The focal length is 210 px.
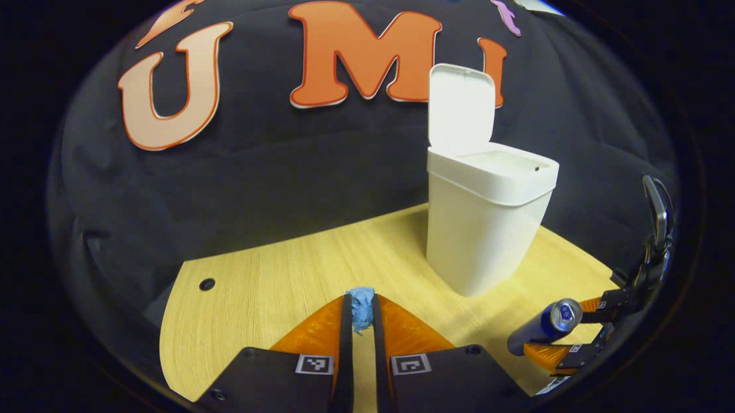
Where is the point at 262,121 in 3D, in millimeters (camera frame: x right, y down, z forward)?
(-191, -178, 323)

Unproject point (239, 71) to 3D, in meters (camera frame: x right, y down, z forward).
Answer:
(-0.227, -0.278, 0.251)

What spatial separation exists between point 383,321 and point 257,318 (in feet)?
1.309

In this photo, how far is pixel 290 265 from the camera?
1.608ft

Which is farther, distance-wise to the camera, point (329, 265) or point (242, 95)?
point (329, 265)

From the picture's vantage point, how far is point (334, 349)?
2.68 inches

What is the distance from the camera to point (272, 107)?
1.038ft

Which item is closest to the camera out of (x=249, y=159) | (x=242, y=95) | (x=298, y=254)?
(x=242, y=95)

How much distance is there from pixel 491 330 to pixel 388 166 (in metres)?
0.461

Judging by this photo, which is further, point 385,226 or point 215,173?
point 385,226

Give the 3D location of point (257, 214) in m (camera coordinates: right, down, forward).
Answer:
(-0.241, 0.020, 0.417)

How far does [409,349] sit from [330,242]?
499mm

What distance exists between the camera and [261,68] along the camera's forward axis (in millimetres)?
266

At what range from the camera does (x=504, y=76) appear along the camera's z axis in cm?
46.8

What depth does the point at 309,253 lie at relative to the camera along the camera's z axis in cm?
52.0

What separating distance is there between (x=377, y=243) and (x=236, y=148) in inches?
16.39

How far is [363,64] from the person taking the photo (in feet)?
1.095

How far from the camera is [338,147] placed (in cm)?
41.6

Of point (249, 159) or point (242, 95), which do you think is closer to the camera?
point (242, 95)

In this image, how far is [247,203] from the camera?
15.42 inches

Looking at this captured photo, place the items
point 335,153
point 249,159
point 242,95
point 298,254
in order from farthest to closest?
point 298,254
point 335,153
point 249,159
point 242,95

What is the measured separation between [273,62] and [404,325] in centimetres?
44.9

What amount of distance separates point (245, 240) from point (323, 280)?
21.4cm
